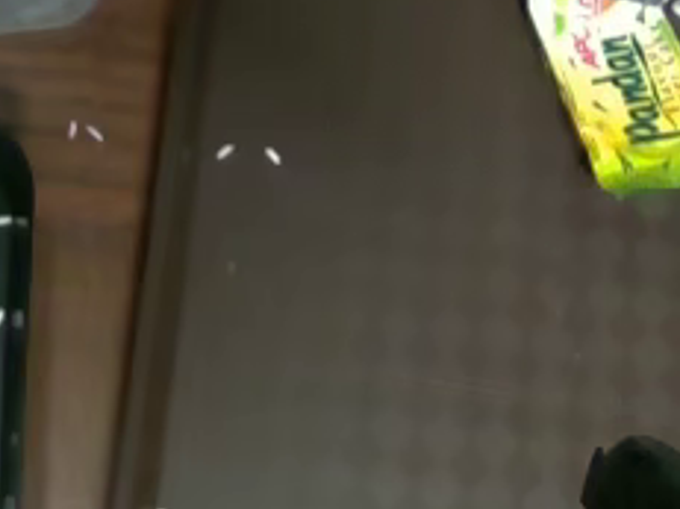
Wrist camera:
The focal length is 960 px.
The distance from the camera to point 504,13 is 36.8 centimeters.
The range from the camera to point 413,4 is 36.0 centimeters.
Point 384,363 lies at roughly 33.6 centimeters from the camera.
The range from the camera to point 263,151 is 33.7 centimeters.
